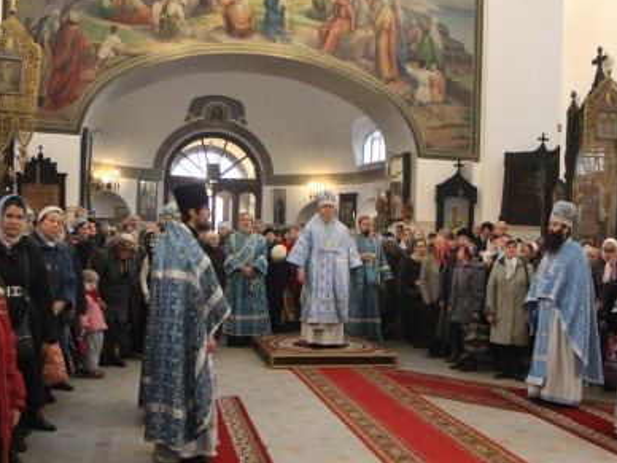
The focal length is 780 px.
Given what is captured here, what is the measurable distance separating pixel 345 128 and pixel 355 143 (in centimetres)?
63

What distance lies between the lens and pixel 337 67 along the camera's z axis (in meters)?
16.9

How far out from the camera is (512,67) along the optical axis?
17.4m

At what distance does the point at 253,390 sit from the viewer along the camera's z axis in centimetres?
769

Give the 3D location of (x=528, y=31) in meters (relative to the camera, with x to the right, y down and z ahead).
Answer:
(4.93, -4.49, 17.39)

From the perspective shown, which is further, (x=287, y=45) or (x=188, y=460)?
(x=287, y=45)

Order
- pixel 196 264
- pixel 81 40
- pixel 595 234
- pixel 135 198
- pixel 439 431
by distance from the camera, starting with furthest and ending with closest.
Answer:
pixel 135 198
pixel 81 40
pixel 595 234
pixel 439 431
pixel 196 264

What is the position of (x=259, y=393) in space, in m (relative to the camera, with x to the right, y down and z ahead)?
(-0.47, 1.57, 7.53)

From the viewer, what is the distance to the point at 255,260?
36.0 feet

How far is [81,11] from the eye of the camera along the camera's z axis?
15656 millimetres

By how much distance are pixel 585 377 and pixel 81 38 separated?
40.1ft

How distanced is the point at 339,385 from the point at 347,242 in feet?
7.91

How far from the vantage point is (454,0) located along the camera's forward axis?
17.3 meters

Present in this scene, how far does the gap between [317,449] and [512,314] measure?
3.82 m

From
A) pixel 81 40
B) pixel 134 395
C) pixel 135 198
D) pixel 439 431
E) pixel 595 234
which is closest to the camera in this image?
pixel 439 431

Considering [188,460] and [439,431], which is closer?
[188,460]

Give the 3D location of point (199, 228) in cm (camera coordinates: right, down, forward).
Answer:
(-72, -2, 522)

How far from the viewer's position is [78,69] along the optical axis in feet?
51.4

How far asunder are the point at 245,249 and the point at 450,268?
295 cm

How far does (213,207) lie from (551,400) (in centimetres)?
2072

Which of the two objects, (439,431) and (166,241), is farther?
(439,431)

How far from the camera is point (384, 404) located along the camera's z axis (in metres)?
7.08

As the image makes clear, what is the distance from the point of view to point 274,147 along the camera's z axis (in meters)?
26.9
